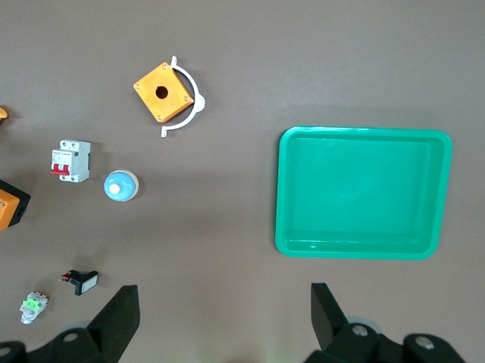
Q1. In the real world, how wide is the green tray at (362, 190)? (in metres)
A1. 0.331 metres.

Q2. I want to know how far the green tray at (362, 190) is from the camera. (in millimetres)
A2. 600 millimetres.

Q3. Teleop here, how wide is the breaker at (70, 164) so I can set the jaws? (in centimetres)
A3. 6.5 centimetres.

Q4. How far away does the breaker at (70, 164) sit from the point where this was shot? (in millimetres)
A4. 530 millimetres.

